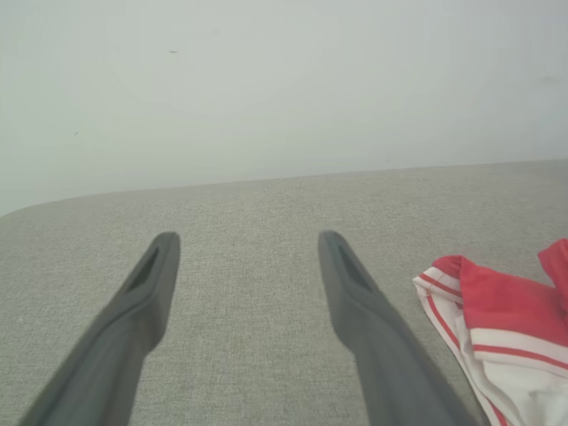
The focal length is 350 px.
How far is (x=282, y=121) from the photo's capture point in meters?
0.646

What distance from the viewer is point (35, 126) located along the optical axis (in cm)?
62.4

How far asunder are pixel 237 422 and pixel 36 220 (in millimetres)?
394

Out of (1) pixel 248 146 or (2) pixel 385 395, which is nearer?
(2) pixel 385 395

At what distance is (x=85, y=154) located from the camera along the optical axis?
0.658m

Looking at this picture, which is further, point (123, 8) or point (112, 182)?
point (112, 182)

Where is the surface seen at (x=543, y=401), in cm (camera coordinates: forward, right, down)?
(16.3, 12.1, 8.8)

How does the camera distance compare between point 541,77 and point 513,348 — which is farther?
point 541,77

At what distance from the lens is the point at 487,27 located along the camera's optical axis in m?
0.590

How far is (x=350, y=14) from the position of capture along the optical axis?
567 mm

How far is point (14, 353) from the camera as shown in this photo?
0.794ft

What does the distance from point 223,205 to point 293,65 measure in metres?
0.313

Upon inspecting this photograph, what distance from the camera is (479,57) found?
2.010 feet

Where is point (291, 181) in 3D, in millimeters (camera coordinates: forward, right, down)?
(477, 10, -43)

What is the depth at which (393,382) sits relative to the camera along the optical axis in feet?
0.211

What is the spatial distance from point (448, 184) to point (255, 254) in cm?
25.4

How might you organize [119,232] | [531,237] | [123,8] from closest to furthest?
[531,237] < [119,232] < [123,8]

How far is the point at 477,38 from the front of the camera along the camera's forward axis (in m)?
0.598

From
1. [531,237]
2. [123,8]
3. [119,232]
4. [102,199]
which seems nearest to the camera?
[531,237]

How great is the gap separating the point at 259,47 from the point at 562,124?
0.589 metres

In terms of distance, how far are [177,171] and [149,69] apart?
0.190 meters

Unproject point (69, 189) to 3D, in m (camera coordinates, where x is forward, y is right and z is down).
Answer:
(0.692, -0.441, -0.050)

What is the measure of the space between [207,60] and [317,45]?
0.185 metres
